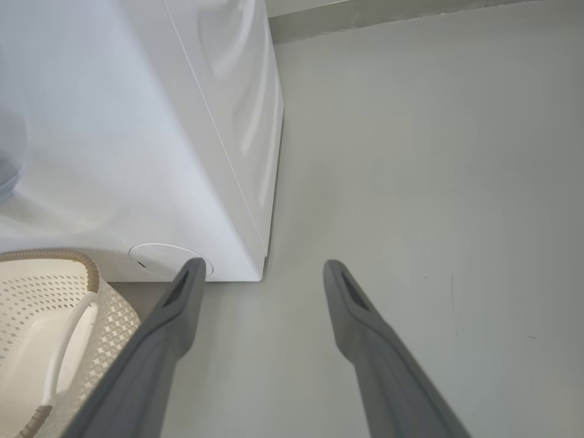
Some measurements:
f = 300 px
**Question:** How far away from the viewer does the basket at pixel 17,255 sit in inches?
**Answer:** The camera depth at the basket at pixel 17,255 is 13.7 in.

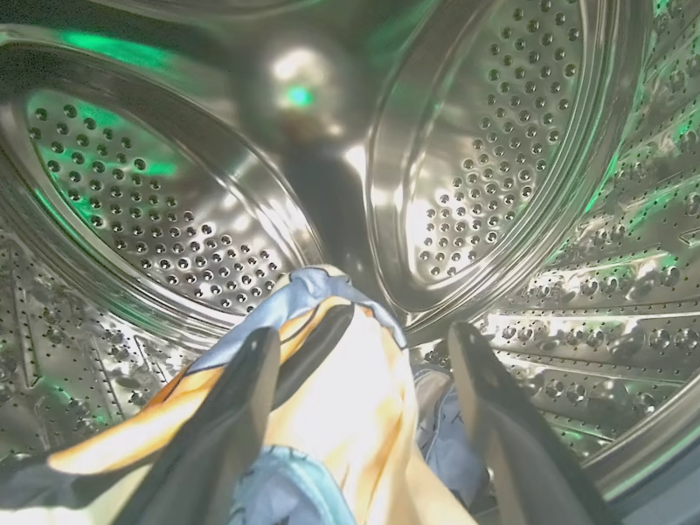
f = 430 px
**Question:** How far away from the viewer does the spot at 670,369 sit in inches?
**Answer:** The camera depth at the spot at 670,369 is 8.9 in.

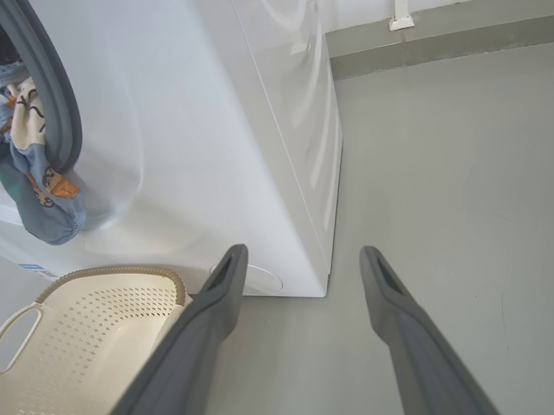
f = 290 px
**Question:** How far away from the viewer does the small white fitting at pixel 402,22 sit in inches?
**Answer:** The camera depth at the small white fitting at pixel 402,22 is 30.9 in.

